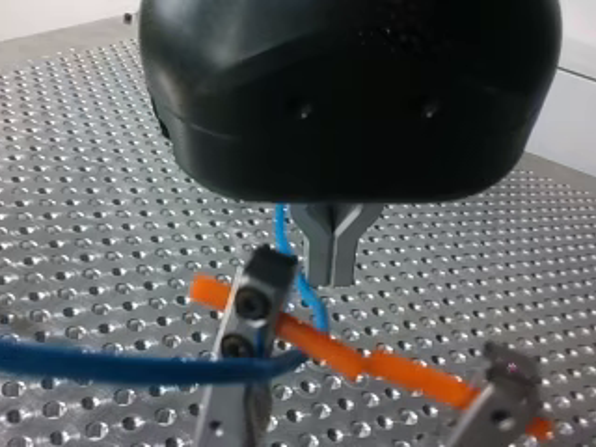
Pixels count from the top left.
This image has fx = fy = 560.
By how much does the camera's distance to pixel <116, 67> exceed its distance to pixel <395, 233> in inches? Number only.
5.5
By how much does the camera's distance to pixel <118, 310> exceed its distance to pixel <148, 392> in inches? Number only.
1.5
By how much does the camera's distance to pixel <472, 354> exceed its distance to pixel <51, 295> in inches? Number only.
2.1
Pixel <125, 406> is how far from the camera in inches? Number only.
9.4
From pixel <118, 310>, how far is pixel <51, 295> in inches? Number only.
1.3
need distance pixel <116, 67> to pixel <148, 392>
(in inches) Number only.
16.2
